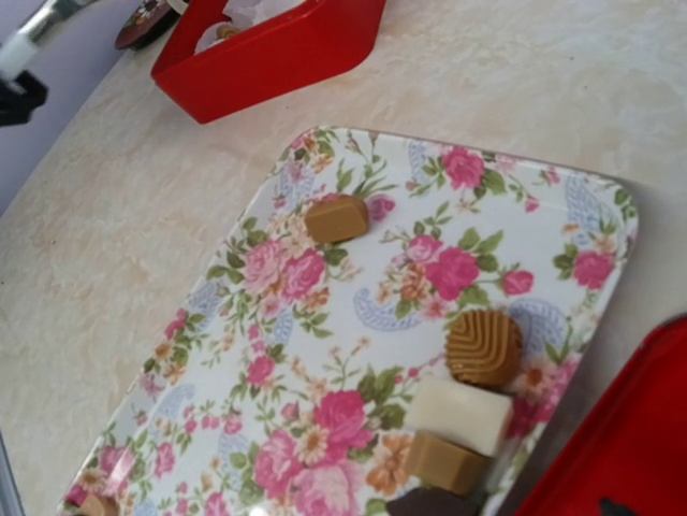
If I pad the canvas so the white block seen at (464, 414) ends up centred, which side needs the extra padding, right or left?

right

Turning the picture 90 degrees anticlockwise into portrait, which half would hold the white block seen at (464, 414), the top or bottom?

top

